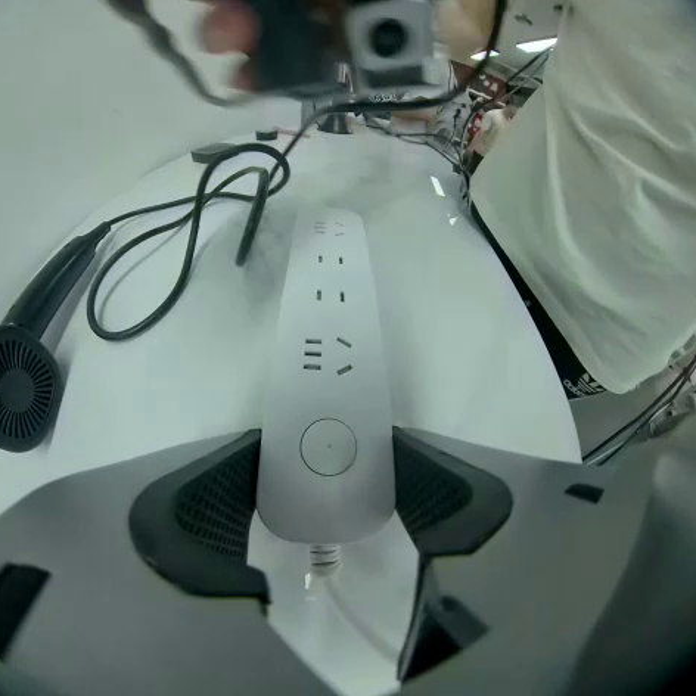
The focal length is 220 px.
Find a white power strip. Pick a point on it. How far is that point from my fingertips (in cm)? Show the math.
Where the fingertips would meet: pixel (338, 422), depth: about 11.0 cm
White power strip: pixel (326, 453), depth: about 9.1 cm
Ahead = object depth - fingertip depth = 9.1 - 11.0 = -1.9 cm
Right of the fingertips: about -0.6 cm
Down from the fingertips: about 0.7 cm
Straight-line distance = sqrt(ahead^2 + right^2 + down^2) = sqrt((-1.9)^2 + (-0.6)^2 + 0.7^2) = 2.1 cm
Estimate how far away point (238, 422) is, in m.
0.105
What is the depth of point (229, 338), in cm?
13.1
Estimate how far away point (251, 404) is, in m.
0.111
